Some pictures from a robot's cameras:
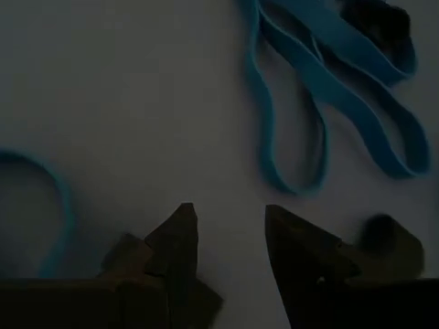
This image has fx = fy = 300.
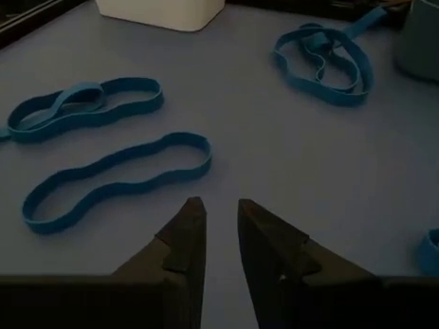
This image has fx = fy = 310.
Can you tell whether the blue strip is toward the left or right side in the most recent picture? Right.
